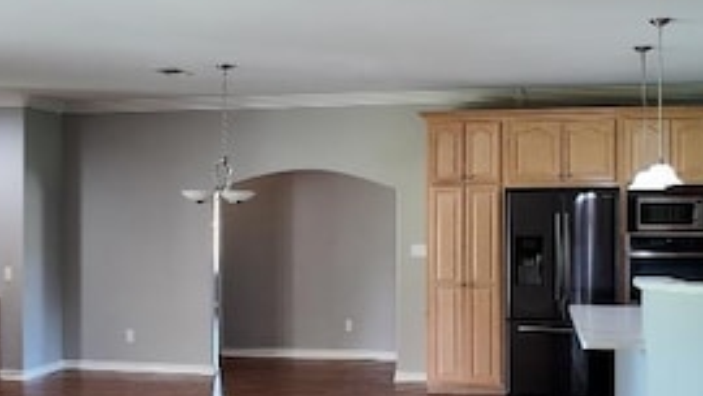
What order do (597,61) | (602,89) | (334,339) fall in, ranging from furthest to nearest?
(334,339), (602,89), (597,61)

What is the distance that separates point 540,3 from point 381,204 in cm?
500

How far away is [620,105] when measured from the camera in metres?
7.42

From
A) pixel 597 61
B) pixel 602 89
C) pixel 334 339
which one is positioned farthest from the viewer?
pixel 334 339

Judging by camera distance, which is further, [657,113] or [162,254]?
[162,254]

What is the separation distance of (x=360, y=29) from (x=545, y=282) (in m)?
2.89

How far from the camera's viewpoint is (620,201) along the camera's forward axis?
709 cm

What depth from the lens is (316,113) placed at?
27.3ft

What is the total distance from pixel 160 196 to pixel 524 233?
11.5ft

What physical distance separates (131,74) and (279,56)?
4.70ft

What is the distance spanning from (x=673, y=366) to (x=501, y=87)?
3.88 meters

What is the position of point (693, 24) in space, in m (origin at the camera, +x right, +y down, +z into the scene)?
(1.92, -0.97, 5.12)

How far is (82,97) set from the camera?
841cm

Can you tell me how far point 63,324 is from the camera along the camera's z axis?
8.84 meters

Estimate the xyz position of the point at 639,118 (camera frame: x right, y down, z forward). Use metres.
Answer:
(2.25, -0.62, 7.13)

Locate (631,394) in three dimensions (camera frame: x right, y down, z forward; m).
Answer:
(1.57, 1.10, 5.10)

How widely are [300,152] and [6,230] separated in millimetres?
2762

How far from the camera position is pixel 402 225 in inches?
318

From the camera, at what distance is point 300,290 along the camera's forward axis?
31.5ft

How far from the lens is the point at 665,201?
6978 millimetres

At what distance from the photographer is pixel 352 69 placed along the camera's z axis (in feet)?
22.1

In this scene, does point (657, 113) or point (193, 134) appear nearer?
point (657, 113)
